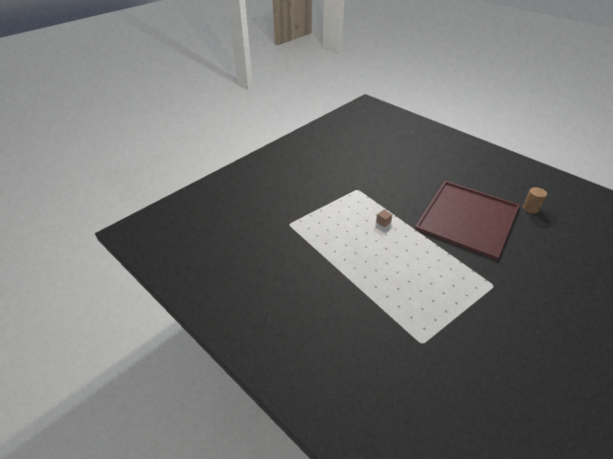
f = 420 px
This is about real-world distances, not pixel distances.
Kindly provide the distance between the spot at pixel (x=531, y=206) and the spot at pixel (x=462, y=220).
20.0cm
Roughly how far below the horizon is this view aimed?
43 deg
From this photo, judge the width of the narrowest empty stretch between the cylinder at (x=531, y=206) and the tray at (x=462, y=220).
1.2cm
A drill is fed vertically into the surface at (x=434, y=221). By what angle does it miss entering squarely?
0 deg
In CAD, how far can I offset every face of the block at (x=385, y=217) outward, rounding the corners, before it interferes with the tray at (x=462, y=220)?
6.4cm
